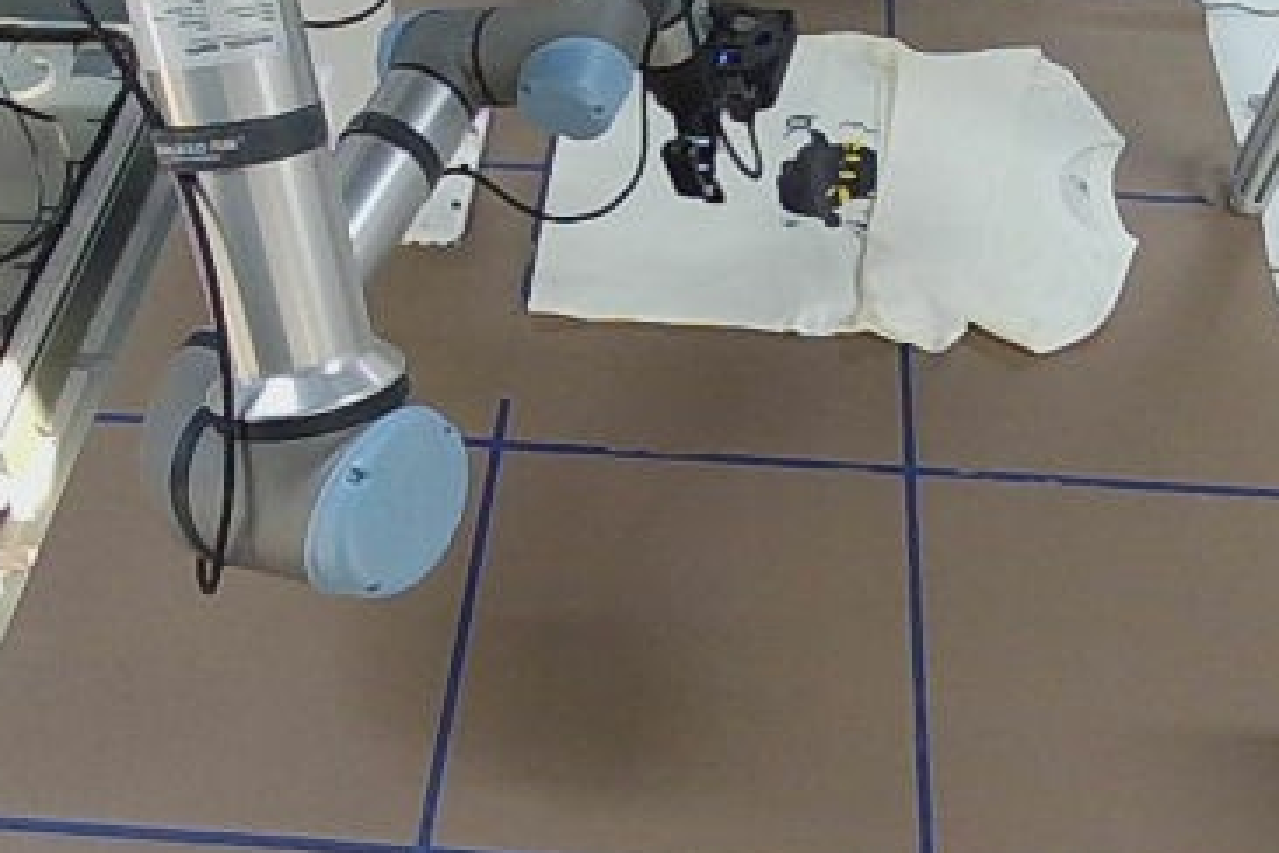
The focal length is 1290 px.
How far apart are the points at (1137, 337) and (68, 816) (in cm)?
109.6
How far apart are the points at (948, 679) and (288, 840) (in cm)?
56.1
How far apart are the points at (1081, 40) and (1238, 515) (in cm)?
72.3
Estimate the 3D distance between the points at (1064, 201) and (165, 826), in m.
1.11
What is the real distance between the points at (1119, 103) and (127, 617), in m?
1.24
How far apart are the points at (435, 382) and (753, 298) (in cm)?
34.3
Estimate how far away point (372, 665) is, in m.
1.11
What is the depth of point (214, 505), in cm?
76.9
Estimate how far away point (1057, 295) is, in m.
1.37
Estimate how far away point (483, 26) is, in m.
0.96
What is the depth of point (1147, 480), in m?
1.23
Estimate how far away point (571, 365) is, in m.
1.31
